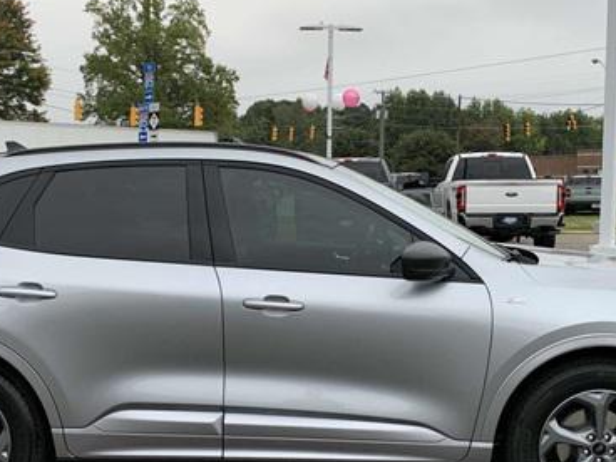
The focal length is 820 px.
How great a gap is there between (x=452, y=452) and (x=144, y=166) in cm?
187

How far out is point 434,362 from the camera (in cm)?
339

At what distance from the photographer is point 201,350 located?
135 inches

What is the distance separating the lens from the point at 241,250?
11.6 feet

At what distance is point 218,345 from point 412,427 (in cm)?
89

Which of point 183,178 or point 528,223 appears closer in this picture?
point 183,178

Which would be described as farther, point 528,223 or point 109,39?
point 109,39

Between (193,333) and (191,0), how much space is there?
158ft

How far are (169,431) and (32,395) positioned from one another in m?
0.64

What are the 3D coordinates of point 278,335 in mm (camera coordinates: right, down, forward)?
(-123, 438, 3400)

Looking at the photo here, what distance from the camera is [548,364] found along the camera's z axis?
3444 millimetres

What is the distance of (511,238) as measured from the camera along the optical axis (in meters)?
15.3

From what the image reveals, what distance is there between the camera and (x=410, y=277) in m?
3.39

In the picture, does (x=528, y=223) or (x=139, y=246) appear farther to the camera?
(x=528, y=223)

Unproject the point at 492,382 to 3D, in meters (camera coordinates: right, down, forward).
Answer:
(0.77, 0.63, 3.39)

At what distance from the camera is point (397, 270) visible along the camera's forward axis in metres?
3.47

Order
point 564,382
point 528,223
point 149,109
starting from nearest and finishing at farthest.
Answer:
1. point 564,382
2. point 528,223
3. point 149,109

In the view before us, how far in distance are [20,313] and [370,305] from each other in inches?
58.6

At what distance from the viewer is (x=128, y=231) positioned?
3621mm

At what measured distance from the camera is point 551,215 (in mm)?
14222

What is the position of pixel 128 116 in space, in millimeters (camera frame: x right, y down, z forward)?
(-10094, -6411, 45978)

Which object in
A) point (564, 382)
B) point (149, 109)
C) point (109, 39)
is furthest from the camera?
point (109, 39)

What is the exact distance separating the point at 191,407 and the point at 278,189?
40.5 inches
